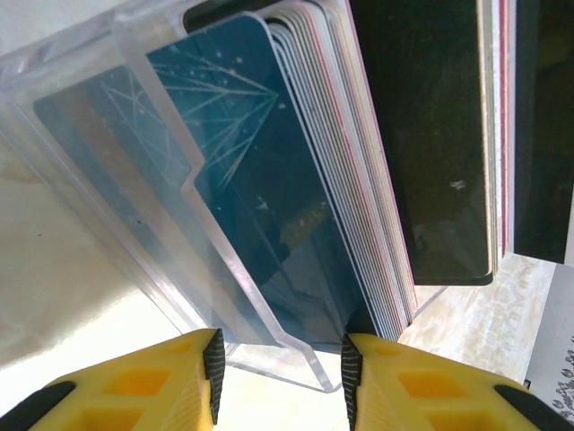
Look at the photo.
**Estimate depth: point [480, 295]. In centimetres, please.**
31.4 centimetres

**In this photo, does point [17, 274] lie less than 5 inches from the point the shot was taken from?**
yes

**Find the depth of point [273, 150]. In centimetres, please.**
6.3 centimetres

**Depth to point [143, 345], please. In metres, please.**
0.109 metres

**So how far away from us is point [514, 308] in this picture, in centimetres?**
40.8 centimetres

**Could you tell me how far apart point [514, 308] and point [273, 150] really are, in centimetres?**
45.6 centimetres

